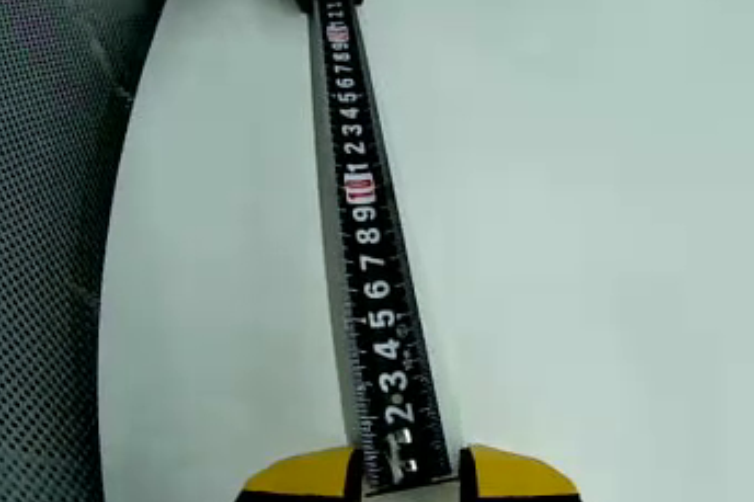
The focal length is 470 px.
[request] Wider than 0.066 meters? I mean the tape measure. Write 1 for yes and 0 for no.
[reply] 0
